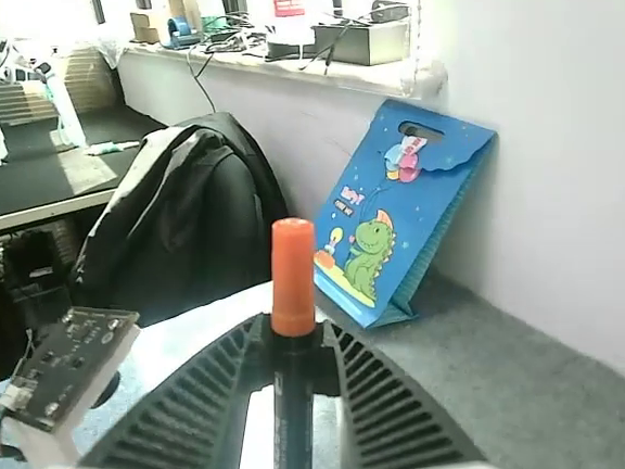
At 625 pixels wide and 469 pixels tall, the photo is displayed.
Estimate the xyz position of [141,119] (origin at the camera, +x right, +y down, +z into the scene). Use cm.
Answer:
(-63.1, -42.3, 183.9)

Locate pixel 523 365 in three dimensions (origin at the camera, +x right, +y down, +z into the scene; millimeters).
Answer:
(224, 139, 512)

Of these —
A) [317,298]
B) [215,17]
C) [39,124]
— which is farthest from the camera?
[39,124]

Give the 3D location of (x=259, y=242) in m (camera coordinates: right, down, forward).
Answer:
(-0.093, 0.014, 0.871)

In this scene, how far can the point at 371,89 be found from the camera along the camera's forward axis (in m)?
0.682

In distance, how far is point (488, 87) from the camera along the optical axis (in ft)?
1.766

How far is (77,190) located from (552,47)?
1.050m

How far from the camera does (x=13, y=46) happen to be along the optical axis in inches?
59.03

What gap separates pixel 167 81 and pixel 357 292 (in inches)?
46.52

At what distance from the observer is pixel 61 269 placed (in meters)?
1.689

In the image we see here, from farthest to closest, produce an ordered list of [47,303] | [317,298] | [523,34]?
[47,303] → [317,298] → [523,34]

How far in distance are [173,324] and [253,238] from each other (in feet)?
0.850

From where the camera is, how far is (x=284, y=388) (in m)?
0.123

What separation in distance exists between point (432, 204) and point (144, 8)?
1.794 m

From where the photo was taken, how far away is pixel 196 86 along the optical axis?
4.344 ft

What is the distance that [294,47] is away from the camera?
0.870 metres

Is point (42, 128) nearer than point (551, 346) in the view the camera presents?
No

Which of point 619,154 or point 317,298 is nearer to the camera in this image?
point 619,154

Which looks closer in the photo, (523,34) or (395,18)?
(523,34)

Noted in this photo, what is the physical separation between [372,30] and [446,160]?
24.1 centimetres

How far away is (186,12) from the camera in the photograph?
1393 mm

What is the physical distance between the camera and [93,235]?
97.4cm

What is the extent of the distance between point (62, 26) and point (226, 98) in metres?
1.211
